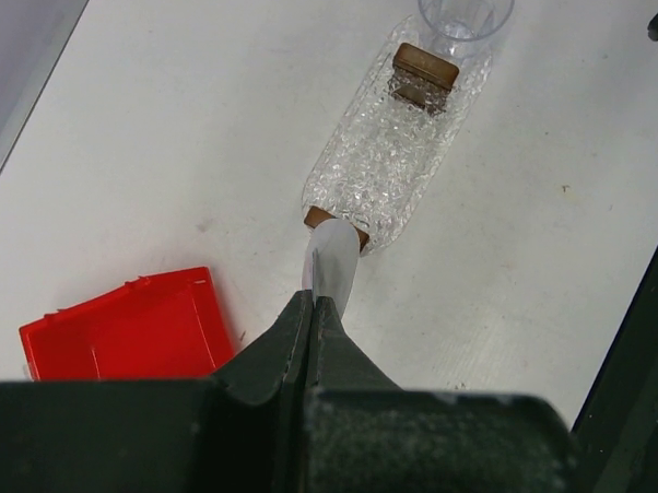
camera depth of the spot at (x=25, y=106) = 51.7 cm
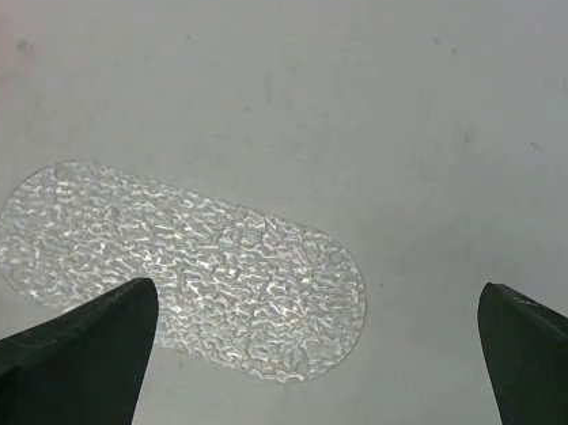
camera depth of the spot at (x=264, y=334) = 39.4 cm
